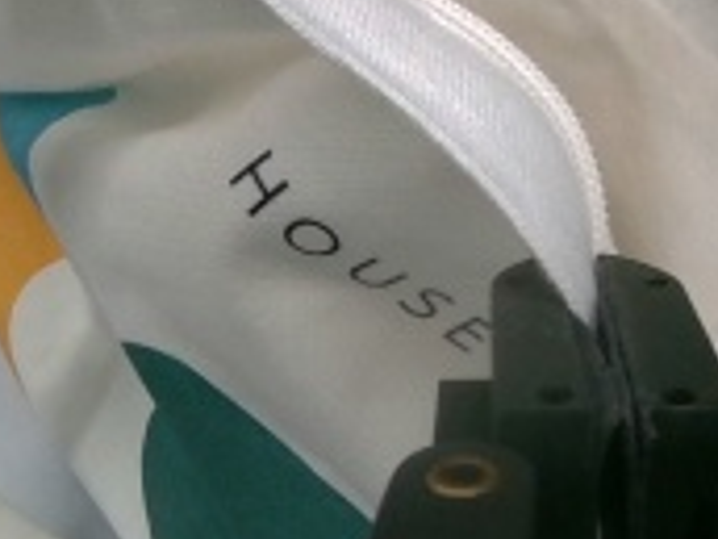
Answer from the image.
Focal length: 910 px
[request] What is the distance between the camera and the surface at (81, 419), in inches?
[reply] 10.8 in
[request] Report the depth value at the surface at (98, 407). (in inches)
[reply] 10.7 in
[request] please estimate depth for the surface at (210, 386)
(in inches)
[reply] 7.0 in
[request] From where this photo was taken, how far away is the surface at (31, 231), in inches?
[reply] 11.3 in
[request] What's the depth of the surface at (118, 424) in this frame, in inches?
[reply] 10.6 in
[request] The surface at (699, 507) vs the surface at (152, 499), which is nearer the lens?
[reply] the surface at (699, 507)
